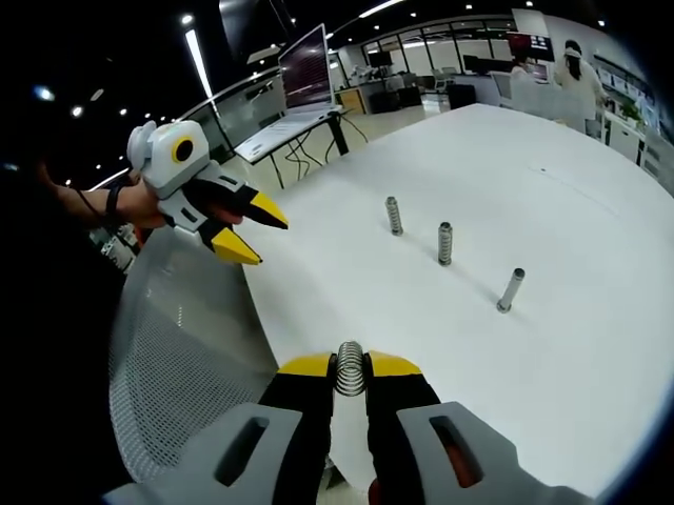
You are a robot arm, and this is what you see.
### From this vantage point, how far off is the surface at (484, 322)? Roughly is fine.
Its depth is about 19cm.

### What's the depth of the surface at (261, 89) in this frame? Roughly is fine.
444cm, roughly.

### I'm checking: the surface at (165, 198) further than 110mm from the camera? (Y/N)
Y

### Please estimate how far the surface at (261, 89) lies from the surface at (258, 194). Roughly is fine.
Around 650cm.

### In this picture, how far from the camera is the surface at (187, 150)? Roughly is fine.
I'd estimate 16cm.

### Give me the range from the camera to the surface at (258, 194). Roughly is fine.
Roughly 22cm.

